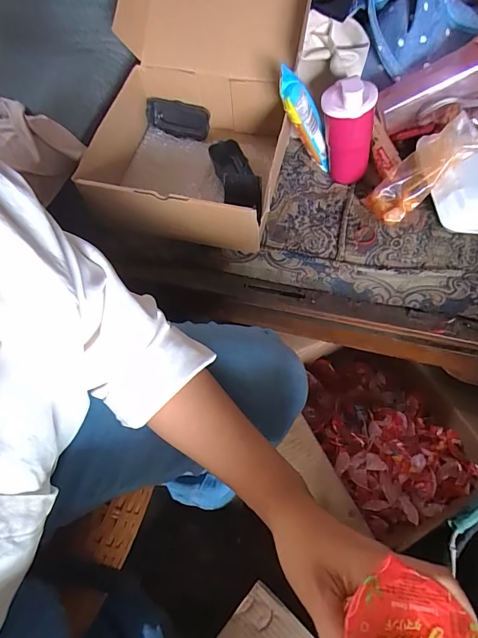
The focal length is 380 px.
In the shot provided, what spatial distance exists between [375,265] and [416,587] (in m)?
0.418

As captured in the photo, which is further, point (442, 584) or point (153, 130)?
point (153, 130)

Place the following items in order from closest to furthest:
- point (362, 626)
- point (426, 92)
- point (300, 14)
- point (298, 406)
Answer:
point (362, 626), point (298, 406), point (300, 14), point (426, 92)

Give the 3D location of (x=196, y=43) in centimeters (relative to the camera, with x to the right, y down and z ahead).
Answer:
(-8.7, -57.0, 79.4)

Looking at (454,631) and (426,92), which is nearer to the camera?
(454,631)

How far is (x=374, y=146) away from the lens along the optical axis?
627mm

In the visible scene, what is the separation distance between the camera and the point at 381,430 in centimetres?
69.3

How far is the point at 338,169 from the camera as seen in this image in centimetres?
63.7

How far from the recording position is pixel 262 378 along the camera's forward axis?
1.179ft

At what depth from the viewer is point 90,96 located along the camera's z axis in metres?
0.642

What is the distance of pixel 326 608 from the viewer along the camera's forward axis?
0.227 meters

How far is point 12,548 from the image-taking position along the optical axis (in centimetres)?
24.6

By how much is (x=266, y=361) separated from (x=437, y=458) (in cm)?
48.6

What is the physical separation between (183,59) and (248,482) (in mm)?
887

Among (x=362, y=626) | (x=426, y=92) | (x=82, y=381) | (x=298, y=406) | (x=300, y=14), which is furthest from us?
(x=426, y=92)

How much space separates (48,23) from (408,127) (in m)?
0.642

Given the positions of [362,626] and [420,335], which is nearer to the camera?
[362,626]

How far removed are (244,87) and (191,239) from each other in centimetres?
26.7

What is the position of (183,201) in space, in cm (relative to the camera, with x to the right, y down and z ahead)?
(-7.2, -15.3, 49.8)

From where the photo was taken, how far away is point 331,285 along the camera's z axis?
0.582 metres

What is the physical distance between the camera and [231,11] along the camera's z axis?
2.289ft

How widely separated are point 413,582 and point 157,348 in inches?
9.22

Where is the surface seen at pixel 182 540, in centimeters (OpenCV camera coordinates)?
(-10.4, 40.5, 70.2)
